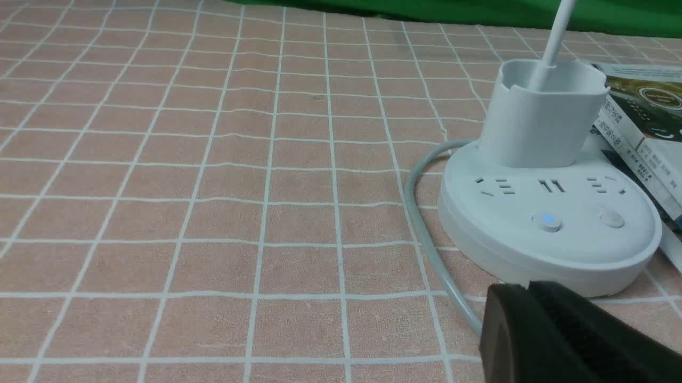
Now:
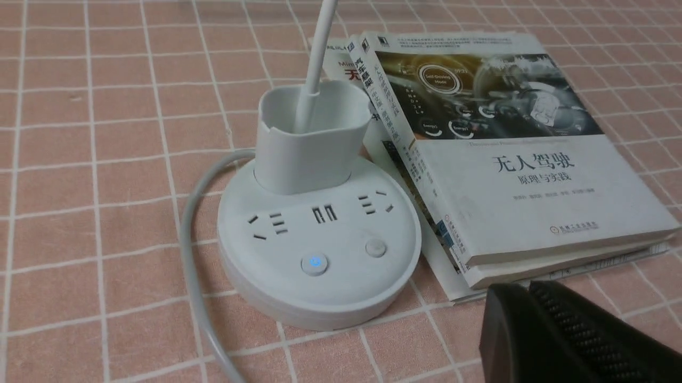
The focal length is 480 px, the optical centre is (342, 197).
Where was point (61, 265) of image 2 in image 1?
[306, 205]
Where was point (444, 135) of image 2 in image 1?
[676, 138]
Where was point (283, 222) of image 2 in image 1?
[510, 186]
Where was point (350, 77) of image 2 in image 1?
hidden
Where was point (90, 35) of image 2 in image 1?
[329, 63]
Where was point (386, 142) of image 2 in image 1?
[604, 151]
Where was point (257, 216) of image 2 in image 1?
[483, 178]
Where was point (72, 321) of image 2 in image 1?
[314, 244]
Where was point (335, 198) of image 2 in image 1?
[562, 175]
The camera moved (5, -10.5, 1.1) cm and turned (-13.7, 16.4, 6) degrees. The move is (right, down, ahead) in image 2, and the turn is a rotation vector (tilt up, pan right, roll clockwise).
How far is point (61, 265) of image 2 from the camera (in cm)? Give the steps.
Same point in image 1: (306, 205)
Lens distortion: small
With the camera's turn undone = (306, 205) rotated by (13.7, -16.4, -6) degrees = (152, 96)
Parallax in y = 96 - 265 = -169 px
Pixels from centre = 96 - 197 = -101 px
Depth = (focal length × move down - pixels from centre × move ahead) / parallax = (480 × (-10.5) - (-101) × 1.1) / (-169) = (-5040 - (-111.1)) / (-169) = -4928.9 / (-169) = 29.2 cm
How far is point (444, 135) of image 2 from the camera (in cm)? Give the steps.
Same point in image 1: (676, 138)
Lens distortion: small
With the camera's turn undone = (676, 138) rotated by (13.7, -16.4, -6) degrees = (503, 6)
Parallax in y = 6 - 135 = -129 px
Pixels from centre = 6 - 197 = -191 px
Depth = (focal length × move down - pixels from centre × move ahead) / parallax = (480 × (-10.5) - (-191) × 1.1) / (-129) = (-5040 - (-210.1)) / (-129) = -4829.9 / (-129) = 37.4 cm
